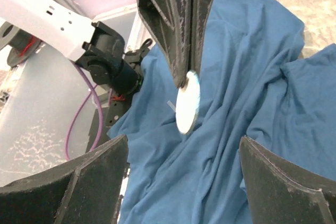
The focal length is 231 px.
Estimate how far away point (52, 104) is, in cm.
60.0
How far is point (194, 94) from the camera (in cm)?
14.2
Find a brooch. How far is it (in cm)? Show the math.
Location: (188, 103)
Edges: (184, 134), (191, 70)
Span in the image = sqrt((191 - 184)**2 + (134 - 70)**2) = 64 px
Physical span ~ 4.2 cm
Distance from the camera = focal length * physical span / span in the image = 231 * 4.2 / 64 = 15.2 cm
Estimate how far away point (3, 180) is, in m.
0.539
